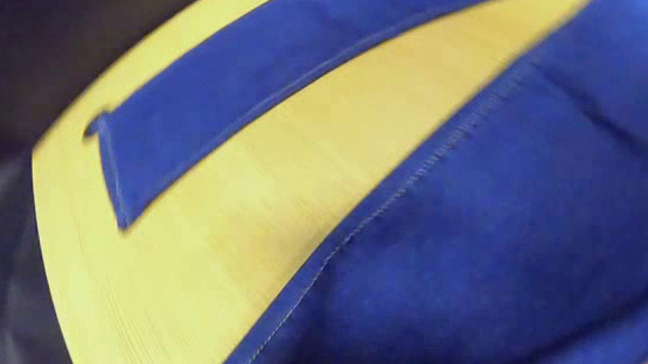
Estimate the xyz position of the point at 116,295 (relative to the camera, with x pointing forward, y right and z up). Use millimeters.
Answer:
(221, -147, -82)

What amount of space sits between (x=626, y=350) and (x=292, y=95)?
0.827 feet

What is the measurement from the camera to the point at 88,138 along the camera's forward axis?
337 mm

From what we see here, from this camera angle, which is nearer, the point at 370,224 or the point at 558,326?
the point at 558,326

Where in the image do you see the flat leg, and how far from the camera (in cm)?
(284, 65), 27.1 cm

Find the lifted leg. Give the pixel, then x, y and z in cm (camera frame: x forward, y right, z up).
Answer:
[517,239], at (15.2, 8.8, -2.6)

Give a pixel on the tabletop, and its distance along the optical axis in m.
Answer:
(144, 310), 0.206 m

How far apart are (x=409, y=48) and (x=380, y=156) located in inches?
4.08

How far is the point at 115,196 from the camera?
0.881ft

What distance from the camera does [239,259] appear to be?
199 millimetres

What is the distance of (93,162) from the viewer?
0.307 meters

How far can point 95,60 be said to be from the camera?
0.390 metres

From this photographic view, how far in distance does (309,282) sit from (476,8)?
0.260 meters

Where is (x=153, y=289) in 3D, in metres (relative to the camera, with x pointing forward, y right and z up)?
(0.211, -0.110, -0.073)

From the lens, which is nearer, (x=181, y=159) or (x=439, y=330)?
(x=439, y=330)

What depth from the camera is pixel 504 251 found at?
0.497 feet

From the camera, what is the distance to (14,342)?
33.3 cm

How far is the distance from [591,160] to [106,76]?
49.8 centimetres

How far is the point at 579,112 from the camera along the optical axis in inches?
6.87
